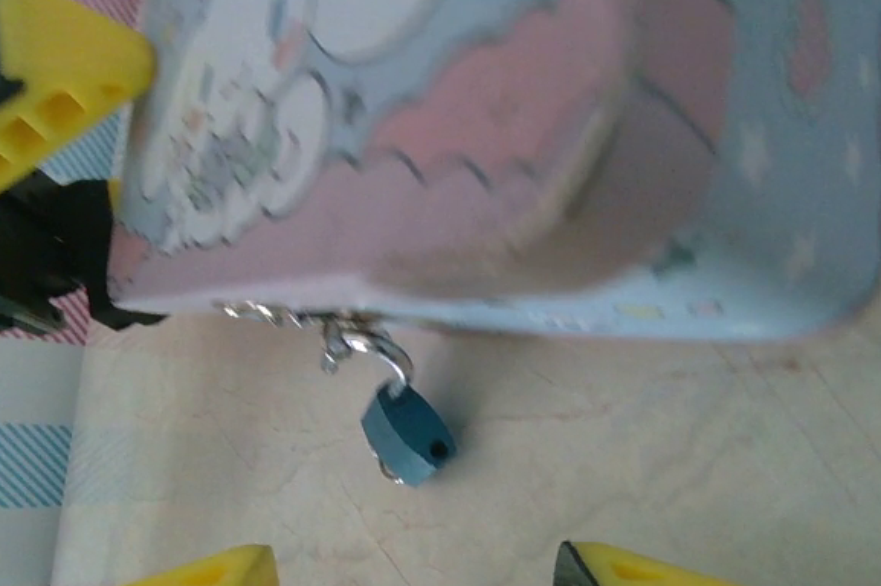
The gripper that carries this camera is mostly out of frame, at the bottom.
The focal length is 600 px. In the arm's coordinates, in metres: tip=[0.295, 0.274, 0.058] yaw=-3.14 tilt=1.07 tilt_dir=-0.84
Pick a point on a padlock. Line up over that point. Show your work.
Padlock: at (408, 434)
Where the gripper would land: (599, 556)
Offset right in the image ~ -0.040 m
Offset up in the image ~ 0.027 m
Image right, in the arm's axes = (cos(yaw), sin(yaw)) = (cos(-3.14), sin(-3.14)) = (-1.000, -0.002)
Image up, in the arm's axes = (-sin(yaw), cos(yaw)) = (0.002, -1.000)
Move = offset right * image right + offset up * image up = -0.040 * (-1.000, -0.002) + 0.027 * (0.002, -1.000) = (0.040, -0.027) m
New position = tip + move = (0.295, 0.274) + (0.040, -0.027) = (0.335, 0.247) m
Distance to move = sqrt(0.040**2 + (-0.027)**2) = 0.048 m
Lined up before moving (within 0.02 m)? 0.048 >= 0.02, so no
